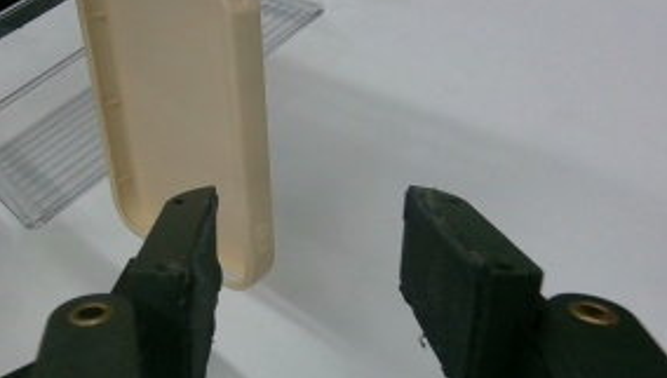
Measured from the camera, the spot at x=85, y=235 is 25.7cm away.
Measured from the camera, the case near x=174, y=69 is 15.5cm away.
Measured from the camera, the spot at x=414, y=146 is 26.7cm away.
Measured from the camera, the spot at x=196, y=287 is 7.5cm away.
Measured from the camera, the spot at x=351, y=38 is 34.2cm away.
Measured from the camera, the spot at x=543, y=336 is 6.9cm away.
